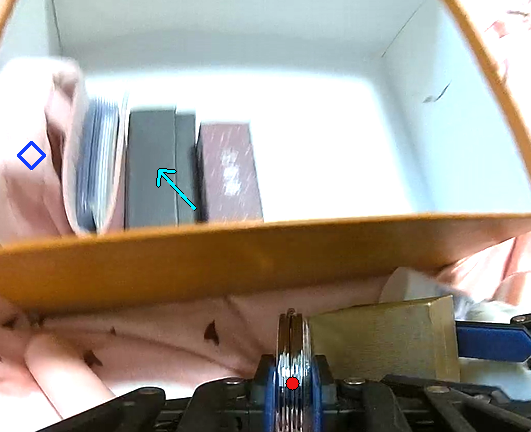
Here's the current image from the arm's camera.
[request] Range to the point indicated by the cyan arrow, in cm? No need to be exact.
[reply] 17 cm
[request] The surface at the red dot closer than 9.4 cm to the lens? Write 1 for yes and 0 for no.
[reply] 0
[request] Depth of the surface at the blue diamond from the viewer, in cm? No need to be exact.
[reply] 11 cm
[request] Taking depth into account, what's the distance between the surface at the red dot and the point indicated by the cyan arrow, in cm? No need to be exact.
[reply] 11 cm
